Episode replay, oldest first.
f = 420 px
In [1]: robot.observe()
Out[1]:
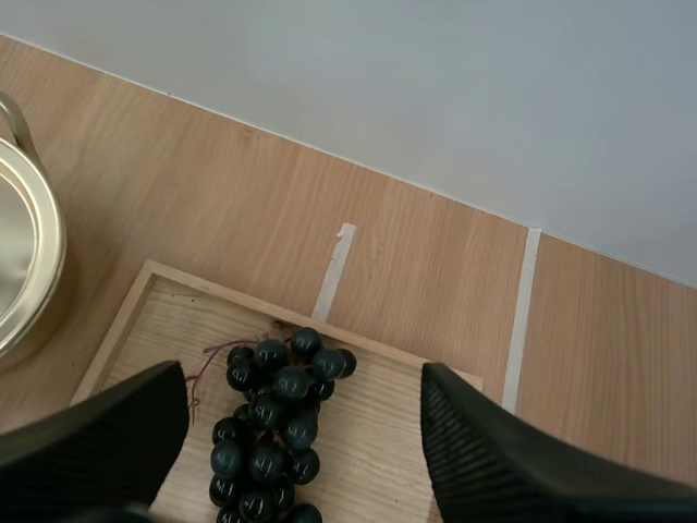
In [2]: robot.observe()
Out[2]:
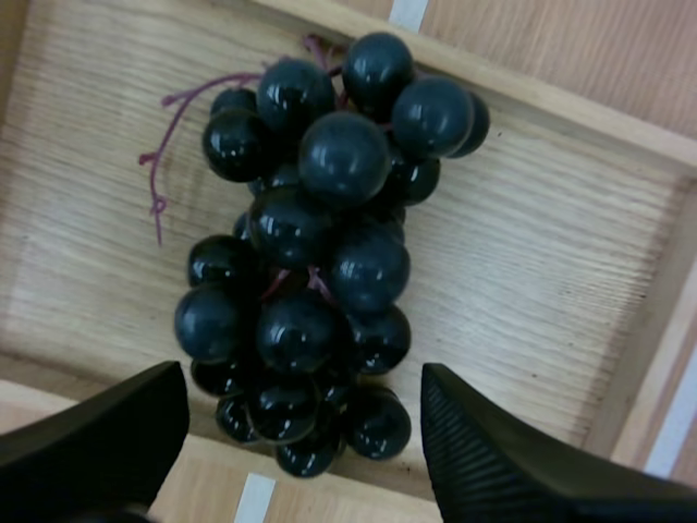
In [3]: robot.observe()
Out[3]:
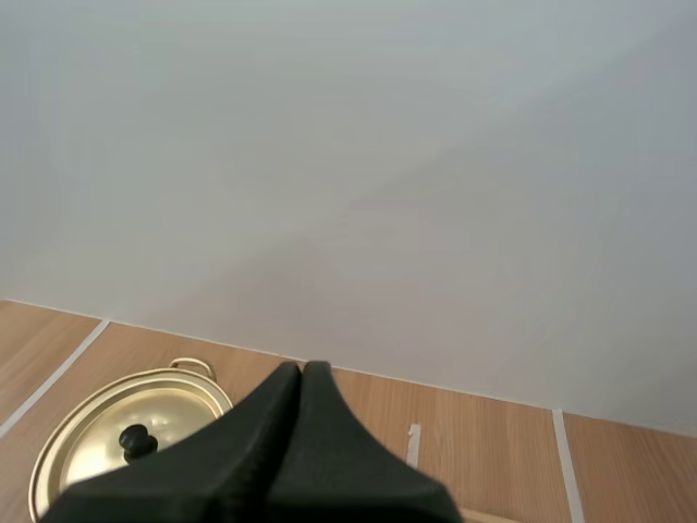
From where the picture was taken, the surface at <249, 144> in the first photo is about 370 mm away.
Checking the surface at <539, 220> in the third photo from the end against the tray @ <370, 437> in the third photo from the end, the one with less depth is the tray @ <370, 437> in the third photo from the end.
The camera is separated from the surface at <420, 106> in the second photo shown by 104 mm.
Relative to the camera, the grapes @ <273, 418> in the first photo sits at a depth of 244 mm.
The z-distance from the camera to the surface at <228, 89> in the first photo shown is 341 mm.
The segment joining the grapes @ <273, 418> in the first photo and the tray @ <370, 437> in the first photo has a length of 89 mm.
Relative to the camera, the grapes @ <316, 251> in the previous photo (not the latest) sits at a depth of 103 mm.
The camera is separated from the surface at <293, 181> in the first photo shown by 366 mm.
